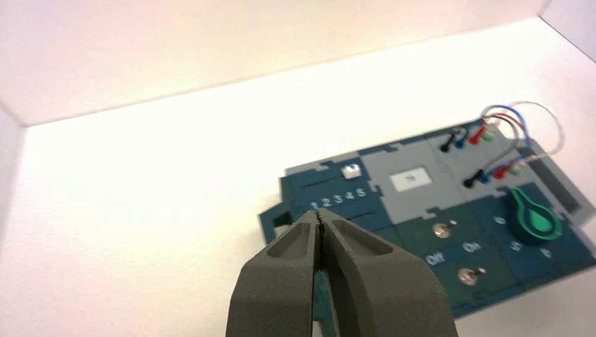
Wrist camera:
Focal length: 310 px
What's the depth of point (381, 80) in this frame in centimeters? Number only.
60.6
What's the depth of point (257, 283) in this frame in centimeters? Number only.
7.4
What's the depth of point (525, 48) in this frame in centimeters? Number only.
66.3
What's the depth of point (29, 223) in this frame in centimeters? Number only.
44.6
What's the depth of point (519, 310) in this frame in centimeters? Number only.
38.6
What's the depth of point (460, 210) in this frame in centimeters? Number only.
36.3
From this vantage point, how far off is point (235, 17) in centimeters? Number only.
50.5
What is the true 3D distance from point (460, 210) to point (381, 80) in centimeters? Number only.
33.4
